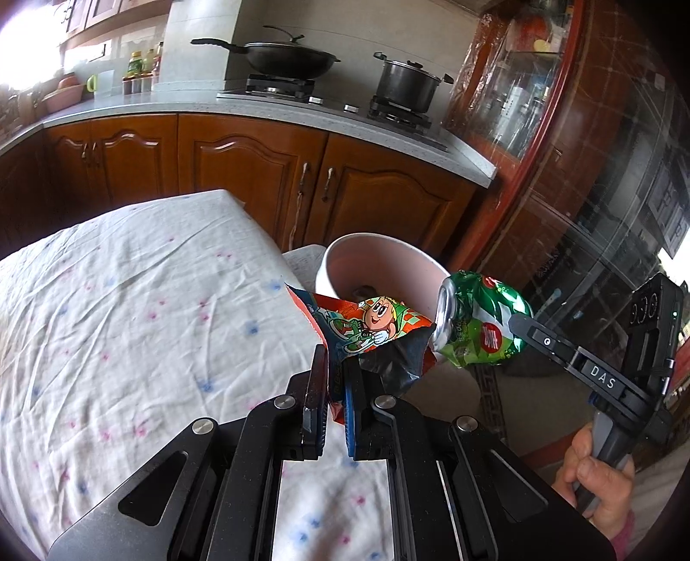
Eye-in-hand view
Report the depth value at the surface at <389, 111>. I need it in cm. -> About 75.2cm.
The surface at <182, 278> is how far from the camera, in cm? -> About 26.7cm from the camera.
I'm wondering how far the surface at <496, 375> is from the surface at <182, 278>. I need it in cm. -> The distance is about 141.8cm.
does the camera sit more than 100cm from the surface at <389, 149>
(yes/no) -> No.
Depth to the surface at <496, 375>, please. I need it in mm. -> Somewhere near 1130mm.
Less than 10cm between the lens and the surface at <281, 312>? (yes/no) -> No.
